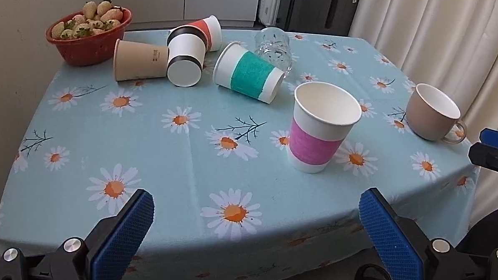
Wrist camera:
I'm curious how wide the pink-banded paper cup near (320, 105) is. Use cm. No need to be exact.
approximately 6 centimetres
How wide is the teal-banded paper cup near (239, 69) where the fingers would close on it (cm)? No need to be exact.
approximately 6 centimetres
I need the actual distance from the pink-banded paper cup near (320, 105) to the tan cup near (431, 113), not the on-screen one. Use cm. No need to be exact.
approximately 22 centimetres
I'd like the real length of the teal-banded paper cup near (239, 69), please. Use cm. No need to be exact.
approximately 10 centimetres
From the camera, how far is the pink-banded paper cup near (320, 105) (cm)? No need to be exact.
approximately 29 centimetres
